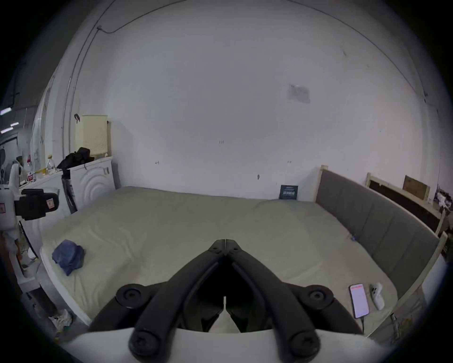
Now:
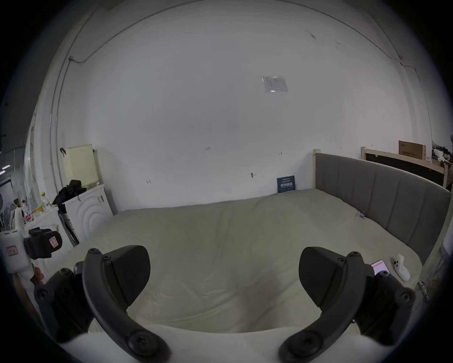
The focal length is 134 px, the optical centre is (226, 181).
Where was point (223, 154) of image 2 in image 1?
[235, 151]
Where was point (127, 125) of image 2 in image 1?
[146, 104]
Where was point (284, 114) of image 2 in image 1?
[301, 125]
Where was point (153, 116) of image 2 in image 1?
[174, 100]
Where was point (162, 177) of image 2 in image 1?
[171, 161]
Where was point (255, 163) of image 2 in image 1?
[263, 166]
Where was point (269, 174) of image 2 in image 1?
[275, 179]
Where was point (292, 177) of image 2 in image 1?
[296, 187]
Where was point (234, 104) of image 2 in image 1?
[256, 106]
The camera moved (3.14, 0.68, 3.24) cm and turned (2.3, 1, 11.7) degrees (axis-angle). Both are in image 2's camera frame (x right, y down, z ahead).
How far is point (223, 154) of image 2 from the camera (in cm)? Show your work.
Same point in image 1: (235, 151)
Lens distortion: small
Without the rotation = (235, 151) rotated by (-2.3, -1, -11.7) degrees = (227, 156)
Parallax in x = 227 - 223 = 4 px, too small to triangulate
Depth by eye ≈ 110.1 cm
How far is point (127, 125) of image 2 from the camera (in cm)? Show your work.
Same point in image 1: (146, 104)
Lens distortion: too large to triangulate
Depth by eye ≈ 102.9 cm
